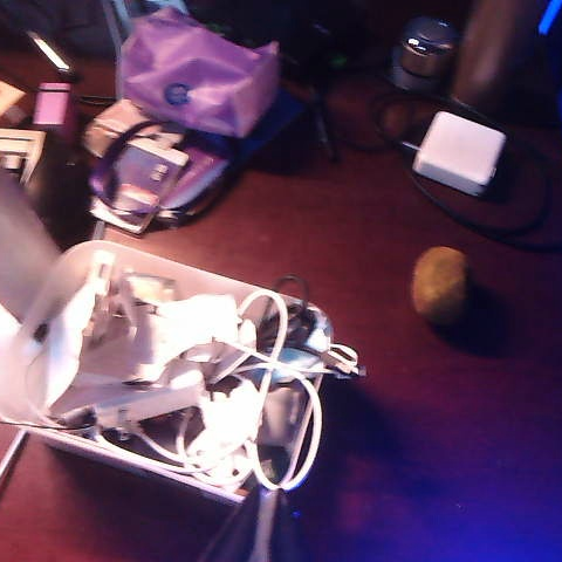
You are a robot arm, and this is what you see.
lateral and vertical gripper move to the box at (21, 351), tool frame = left 8.4 inches, down 6.2 inches
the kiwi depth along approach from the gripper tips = 13.5 inches
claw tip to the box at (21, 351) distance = 14.6 inches
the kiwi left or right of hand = right
